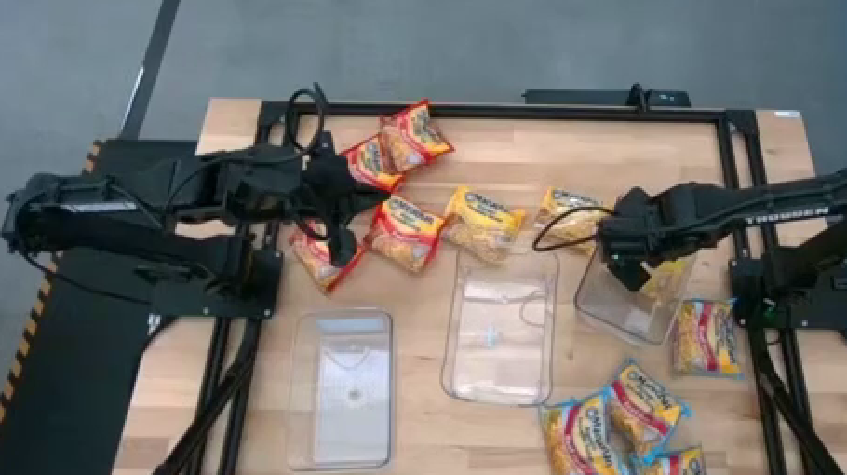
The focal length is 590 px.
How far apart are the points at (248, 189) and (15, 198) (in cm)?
34.9
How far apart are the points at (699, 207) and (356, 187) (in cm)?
44.0
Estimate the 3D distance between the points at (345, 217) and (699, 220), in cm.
44.3
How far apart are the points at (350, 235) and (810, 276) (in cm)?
66.7
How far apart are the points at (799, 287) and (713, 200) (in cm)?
29.7
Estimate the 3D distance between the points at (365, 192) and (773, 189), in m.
0.518
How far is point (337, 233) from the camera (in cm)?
74.4
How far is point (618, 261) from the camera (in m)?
0.891
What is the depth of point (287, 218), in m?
0.745
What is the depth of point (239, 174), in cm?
65.4
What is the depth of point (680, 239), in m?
0.717
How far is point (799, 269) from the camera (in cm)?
87.0
